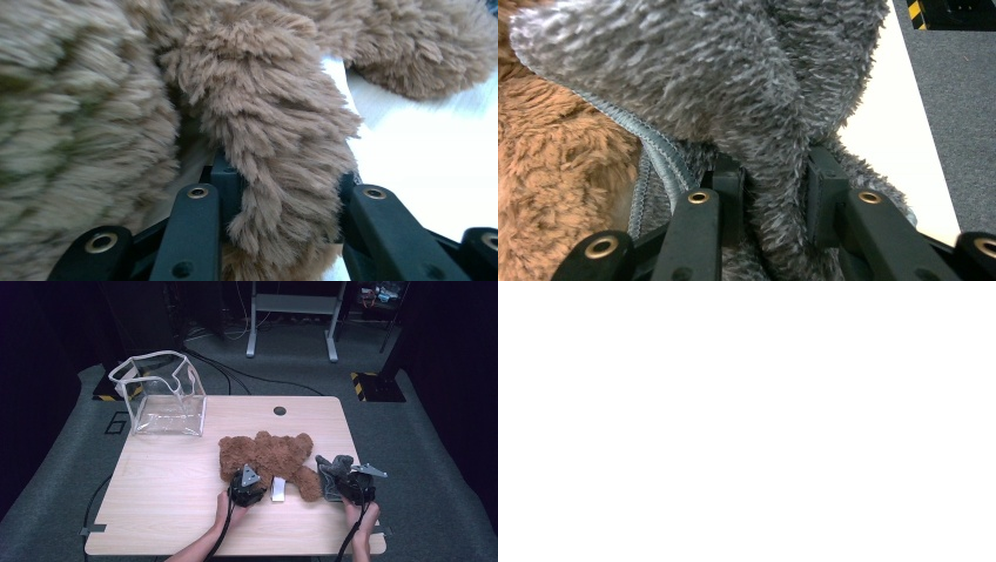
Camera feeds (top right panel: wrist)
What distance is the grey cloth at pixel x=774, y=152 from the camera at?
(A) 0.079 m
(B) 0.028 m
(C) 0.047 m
(A)
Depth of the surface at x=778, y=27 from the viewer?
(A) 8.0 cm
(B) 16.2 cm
(A)
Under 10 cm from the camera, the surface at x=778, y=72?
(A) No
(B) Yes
(B)
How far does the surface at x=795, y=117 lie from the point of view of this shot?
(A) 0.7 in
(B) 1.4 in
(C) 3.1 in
(C)
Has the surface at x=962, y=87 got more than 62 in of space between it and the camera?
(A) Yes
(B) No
(B)
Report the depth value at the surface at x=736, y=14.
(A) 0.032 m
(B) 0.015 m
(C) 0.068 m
(C)
